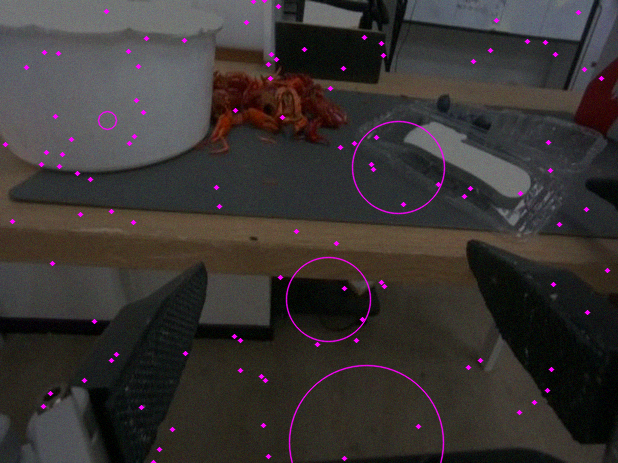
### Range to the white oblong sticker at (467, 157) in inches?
12.2in

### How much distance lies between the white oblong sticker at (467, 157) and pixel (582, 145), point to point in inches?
6.2in

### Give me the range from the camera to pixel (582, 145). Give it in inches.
13.8in

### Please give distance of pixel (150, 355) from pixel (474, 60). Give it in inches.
129.8in

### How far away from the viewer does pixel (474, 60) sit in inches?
108.8in

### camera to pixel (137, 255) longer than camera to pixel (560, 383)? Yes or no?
yes

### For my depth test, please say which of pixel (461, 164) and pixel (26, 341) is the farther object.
pixel (26, 341)

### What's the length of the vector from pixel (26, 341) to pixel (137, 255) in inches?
51.1in

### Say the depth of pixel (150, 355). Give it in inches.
3.1in

